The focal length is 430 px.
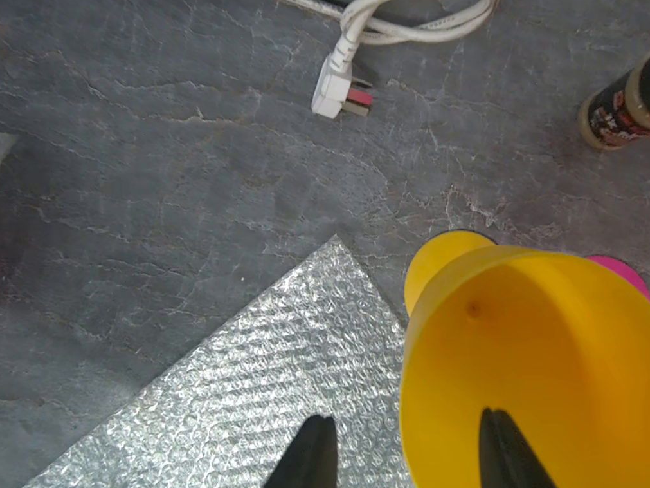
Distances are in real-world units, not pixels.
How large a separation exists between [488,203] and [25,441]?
329 mm

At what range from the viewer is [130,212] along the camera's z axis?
1.025 feet

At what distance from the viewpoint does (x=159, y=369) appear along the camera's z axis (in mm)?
315

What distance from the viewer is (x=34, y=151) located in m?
0.320

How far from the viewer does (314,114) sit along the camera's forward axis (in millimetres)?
289

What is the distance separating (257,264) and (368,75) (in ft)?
0.454

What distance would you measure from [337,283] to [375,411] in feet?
0.266

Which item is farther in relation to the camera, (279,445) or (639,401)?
(279,445)

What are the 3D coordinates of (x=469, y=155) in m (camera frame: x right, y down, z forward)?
(0.097, -0.055, 0.273)

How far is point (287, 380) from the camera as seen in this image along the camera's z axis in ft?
0.989

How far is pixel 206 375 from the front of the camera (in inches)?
12.19

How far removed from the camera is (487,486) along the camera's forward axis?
0.089m

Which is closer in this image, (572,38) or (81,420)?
(572,38)

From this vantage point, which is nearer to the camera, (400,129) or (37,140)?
(400,129)

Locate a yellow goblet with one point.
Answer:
(535, 378)

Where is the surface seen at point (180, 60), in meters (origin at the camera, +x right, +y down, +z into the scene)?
(-0.094, -0.116, 0.302)

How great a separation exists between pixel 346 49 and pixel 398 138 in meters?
0.067

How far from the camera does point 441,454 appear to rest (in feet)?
0.460
